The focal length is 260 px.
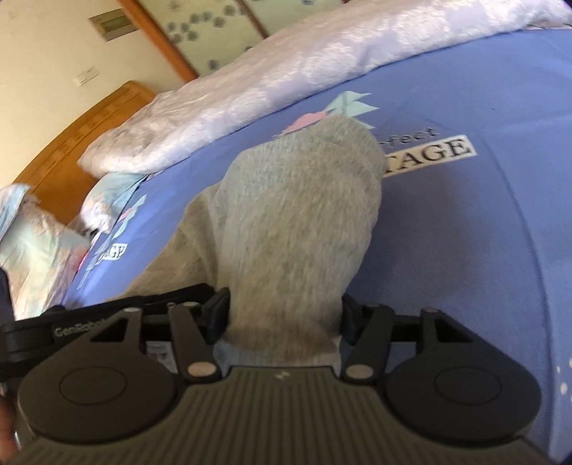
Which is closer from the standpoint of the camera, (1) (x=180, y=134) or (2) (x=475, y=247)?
(2) (x=475, y=247)

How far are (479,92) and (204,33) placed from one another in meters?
2.011

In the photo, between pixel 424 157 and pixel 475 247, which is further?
pixel 424 157

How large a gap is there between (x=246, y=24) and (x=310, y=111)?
5.338 ft

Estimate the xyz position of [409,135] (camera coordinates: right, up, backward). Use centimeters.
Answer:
(14.1, 10.5, -25.9)

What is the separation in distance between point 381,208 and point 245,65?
88.8 centimetres

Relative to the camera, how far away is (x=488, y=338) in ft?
0.359

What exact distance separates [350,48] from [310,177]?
0.444 m

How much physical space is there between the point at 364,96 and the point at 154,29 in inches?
81.43

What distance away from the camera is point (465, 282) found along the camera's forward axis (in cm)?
14.0

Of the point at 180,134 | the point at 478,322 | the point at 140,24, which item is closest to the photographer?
the point at 478,322

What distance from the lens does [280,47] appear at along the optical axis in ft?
2.516

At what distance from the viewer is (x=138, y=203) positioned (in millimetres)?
702

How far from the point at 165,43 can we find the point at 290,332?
7.511 ft

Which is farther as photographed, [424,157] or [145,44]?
[145,44]

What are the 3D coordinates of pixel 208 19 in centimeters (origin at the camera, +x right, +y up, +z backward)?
(-53.8, 153.6, -144.5)

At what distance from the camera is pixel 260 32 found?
1508 mm

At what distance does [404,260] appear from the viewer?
17.7 centimetres

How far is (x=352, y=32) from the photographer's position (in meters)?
0.417

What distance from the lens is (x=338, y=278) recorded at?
4.45 inches

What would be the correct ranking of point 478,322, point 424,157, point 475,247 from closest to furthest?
point 478,322 → point 475,247 → point 424,157

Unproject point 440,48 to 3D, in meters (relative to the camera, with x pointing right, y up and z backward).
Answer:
(0.298, 0.341, -0.347)

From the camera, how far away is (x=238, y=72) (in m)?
0.855
